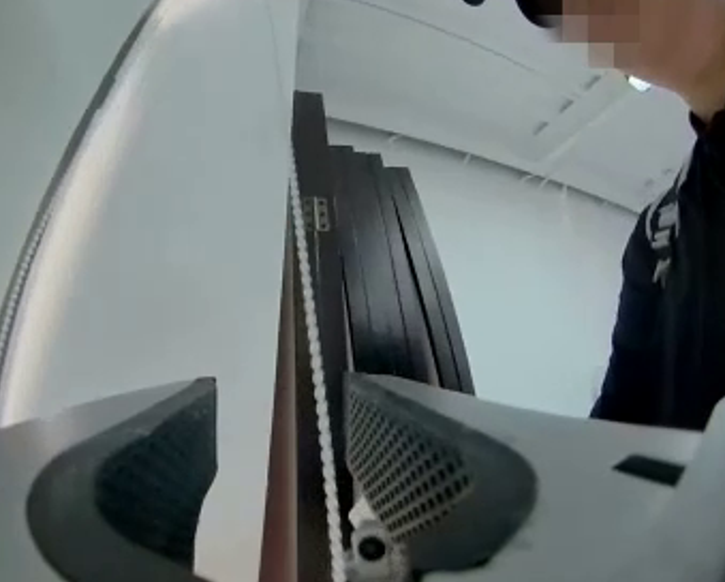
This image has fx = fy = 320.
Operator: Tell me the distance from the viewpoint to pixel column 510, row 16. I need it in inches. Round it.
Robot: 49 in
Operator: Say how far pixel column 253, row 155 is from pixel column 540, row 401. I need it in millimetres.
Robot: 2123 mm
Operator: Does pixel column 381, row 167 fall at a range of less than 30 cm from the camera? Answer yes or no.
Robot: no
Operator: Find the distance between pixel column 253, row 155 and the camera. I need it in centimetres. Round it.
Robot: 33 cm
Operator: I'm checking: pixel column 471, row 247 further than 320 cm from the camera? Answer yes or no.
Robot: no
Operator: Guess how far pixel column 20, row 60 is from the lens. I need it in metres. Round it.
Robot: 0.12 m
